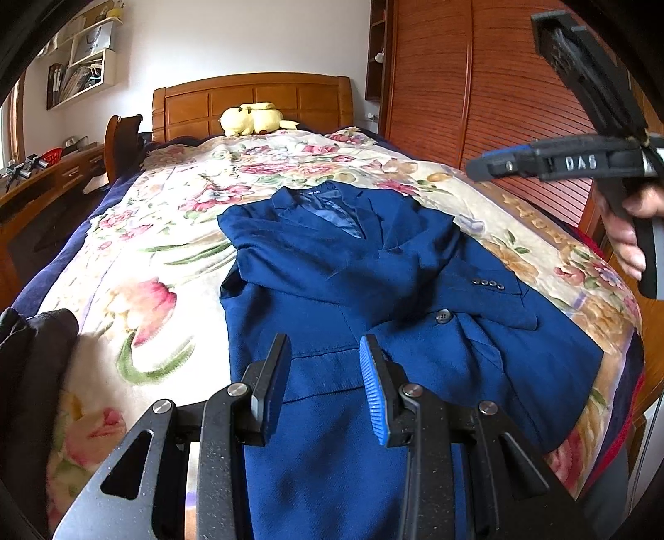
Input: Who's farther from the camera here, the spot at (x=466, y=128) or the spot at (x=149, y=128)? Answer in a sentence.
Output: Of the pair the spot at (x=466, y=128) and the spot at (x=149, y=128), the one farther out is the spot at (x=149, y=128).
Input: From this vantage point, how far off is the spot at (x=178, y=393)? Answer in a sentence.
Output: From where the picture was taken, the spot at (x=178, y=393) is about 7.6 inches away.
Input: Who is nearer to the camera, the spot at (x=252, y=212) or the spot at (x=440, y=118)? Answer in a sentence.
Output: Checking the spot at (x=252, y=212) against the spot at (x=440, y=118), the one with less depth is the spot at (x=252, y=212).
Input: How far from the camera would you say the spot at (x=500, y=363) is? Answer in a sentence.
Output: The camera's distance to the spot at (x=500, y=363) comes out to 8.0 inches.
